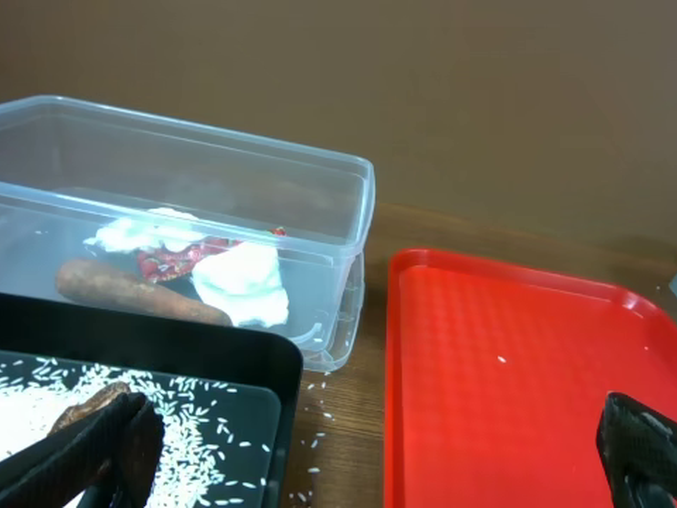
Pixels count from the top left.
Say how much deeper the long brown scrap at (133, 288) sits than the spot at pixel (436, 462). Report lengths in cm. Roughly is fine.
Relative to the spot at pixel (436, 462), the long brown scrap at (133, 288) is further back by 5 centimeters.
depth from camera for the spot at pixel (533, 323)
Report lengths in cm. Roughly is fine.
The estimated depth of the spot at pixel (533, 323) from the camera is 42 centimeters.
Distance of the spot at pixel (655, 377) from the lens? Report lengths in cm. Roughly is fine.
The distance from the camera to the spot at pixel (655, 377) comes out to 38 centimeters.
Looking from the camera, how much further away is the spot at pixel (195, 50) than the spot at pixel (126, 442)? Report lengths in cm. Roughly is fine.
Measured from the camera, the spot at pixel (195, 50) sits behind the spot at pixel (126, 442) by 48 centimeters.
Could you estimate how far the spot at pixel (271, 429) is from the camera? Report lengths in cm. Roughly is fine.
In this image, the depth of the spot at pixel (271, 429) is roughly 29 centimeters.
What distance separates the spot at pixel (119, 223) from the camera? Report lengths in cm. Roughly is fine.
In camera coordinates, the spot at pixel (119, 223) has a depth of 29 centimeters.
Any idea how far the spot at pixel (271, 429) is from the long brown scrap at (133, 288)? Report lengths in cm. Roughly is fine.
The distance from the spot at pixel (271, 429) to the long brown scrap at (133, 288) is 14 centimeters.
